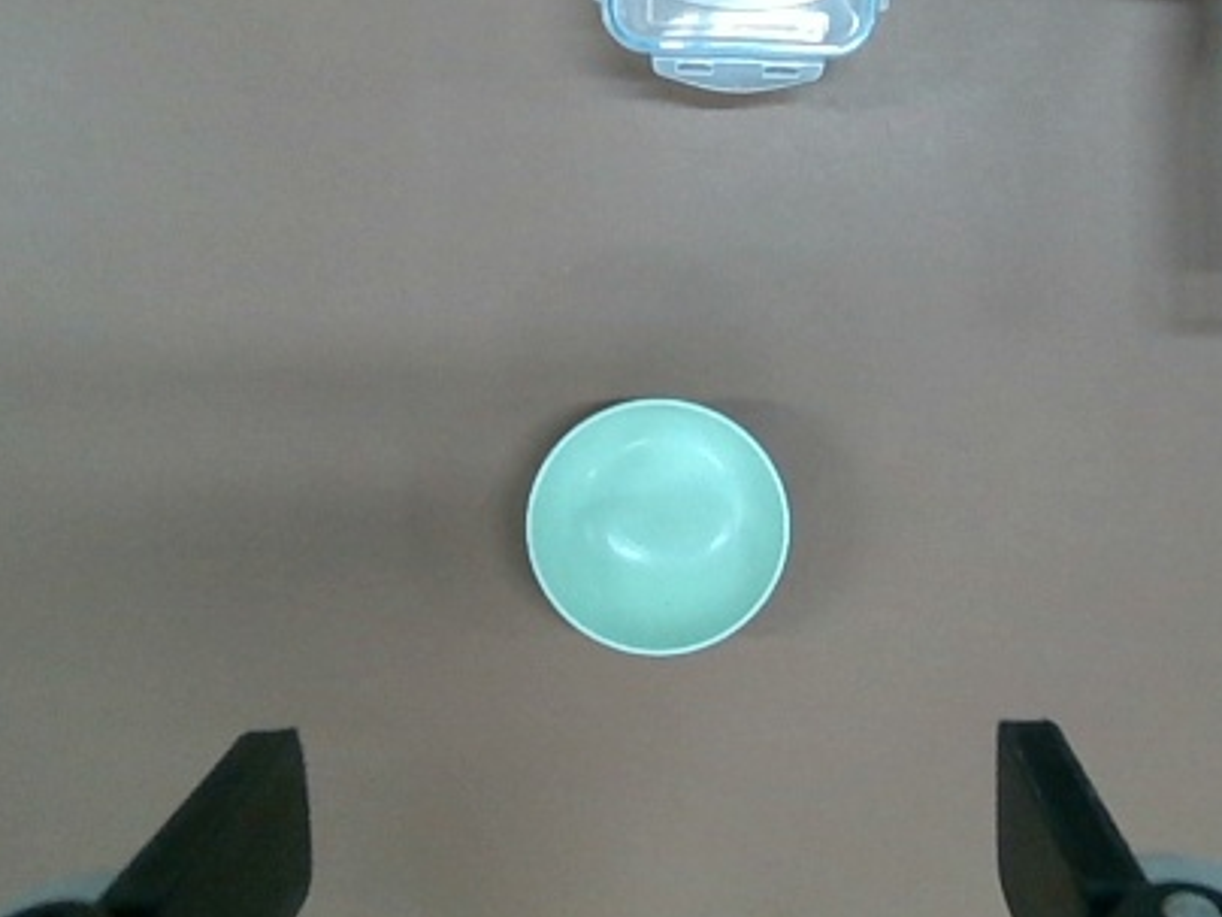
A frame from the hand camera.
The green bowl has a width of 0.14 m.
As far as I can tell, the green bowl is 0.63 m from the camera.
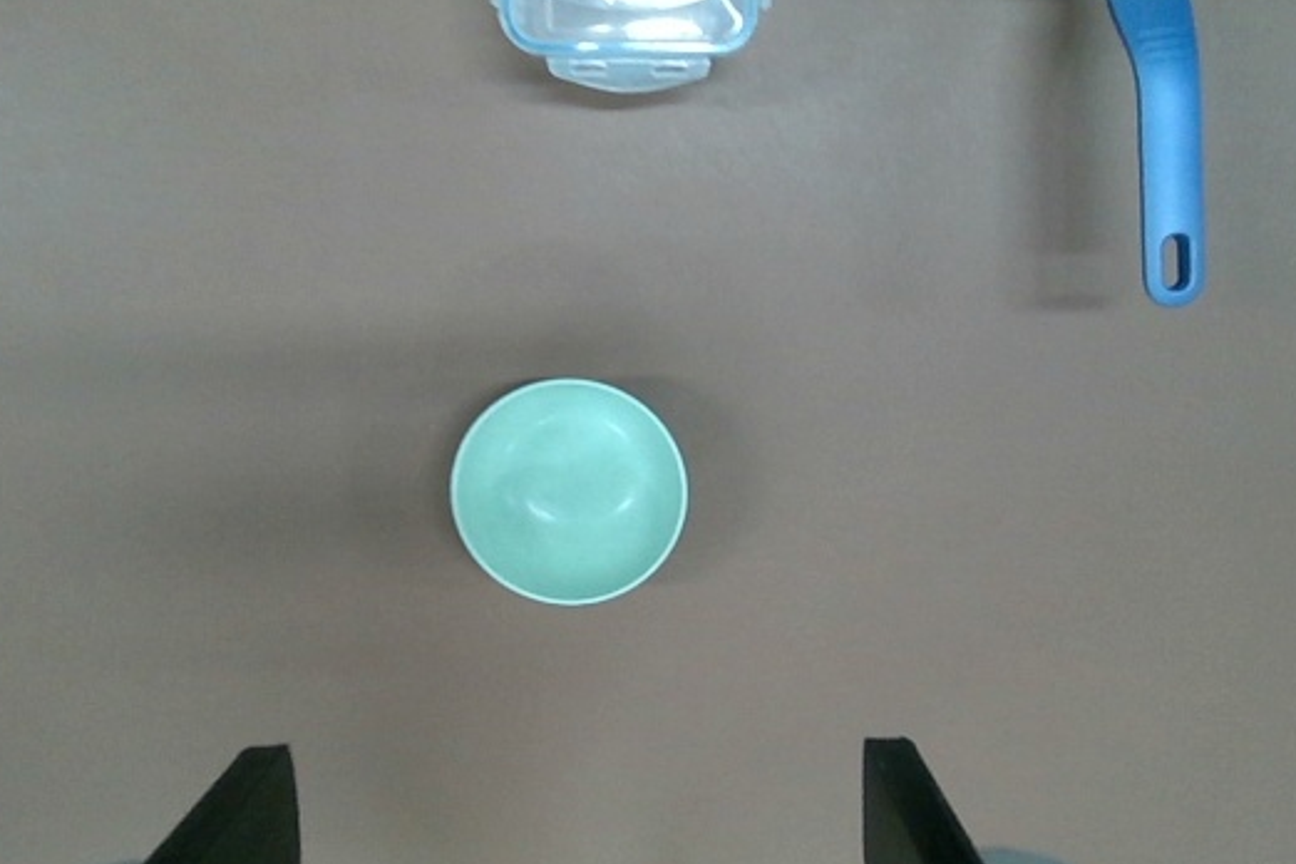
As far as I can tell, the green bowl is 0.58 m from the camera.
